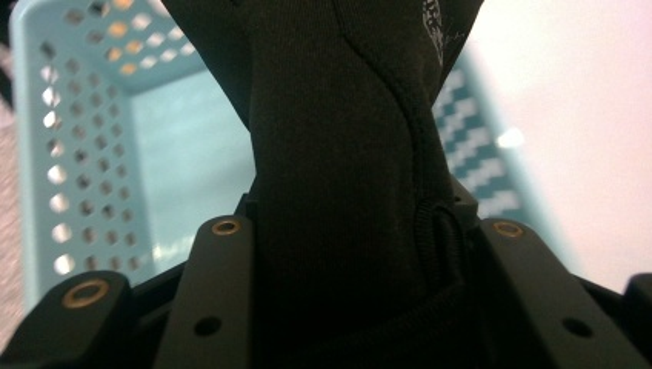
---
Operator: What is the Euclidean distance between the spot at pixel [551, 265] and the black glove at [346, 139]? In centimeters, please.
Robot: About 4.9 cm.
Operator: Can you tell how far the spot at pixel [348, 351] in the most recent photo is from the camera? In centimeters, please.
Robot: About 6.4 cm.
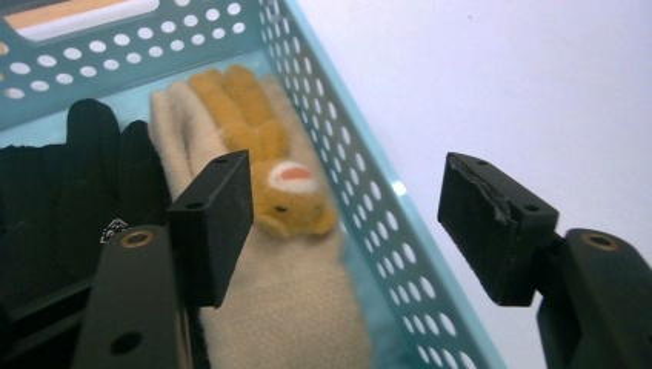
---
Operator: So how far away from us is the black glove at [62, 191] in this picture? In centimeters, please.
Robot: About 17.1 cm.
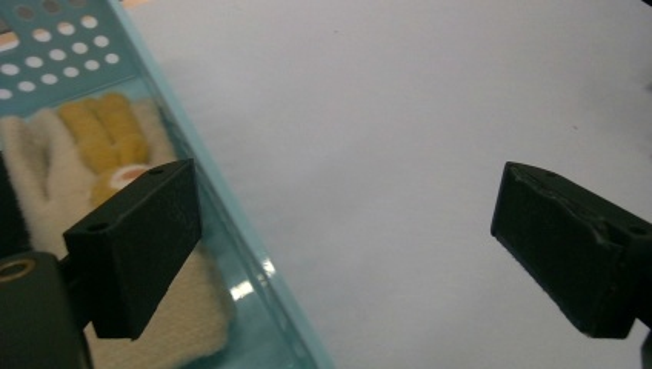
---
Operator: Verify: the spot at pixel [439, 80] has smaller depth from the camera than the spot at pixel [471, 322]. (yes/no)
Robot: No.
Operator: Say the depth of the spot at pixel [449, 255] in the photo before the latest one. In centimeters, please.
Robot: About 20.7 cm.
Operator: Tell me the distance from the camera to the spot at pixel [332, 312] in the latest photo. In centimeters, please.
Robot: About 20.6 cm.
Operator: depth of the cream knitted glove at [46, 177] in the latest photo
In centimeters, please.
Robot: About 18.6 cm.
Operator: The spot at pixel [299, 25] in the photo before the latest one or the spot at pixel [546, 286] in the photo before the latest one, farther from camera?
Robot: The spot at pixel [299, 25] in the photo before the latest one.
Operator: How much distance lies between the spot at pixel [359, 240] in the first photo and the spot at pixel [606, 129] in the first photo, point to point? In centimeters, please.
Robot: About 22.5 cm.
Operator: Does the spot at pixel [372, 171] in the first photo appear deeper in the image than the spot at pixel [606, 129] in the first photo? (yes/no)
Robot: No.
